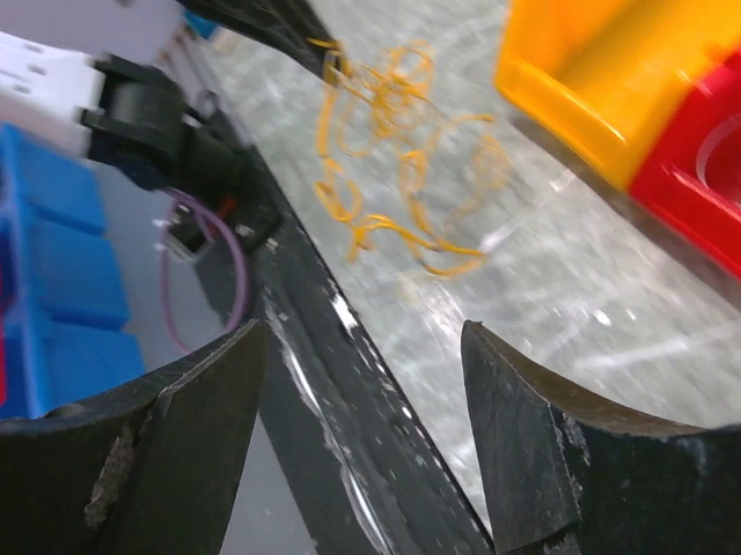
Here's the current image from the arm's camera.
With the gripper as reference, the yellow bin near (603,69) sits to the right.
The remaining forward travel before the fingers are even with the yellow bin near (603,69) is 222 mm.
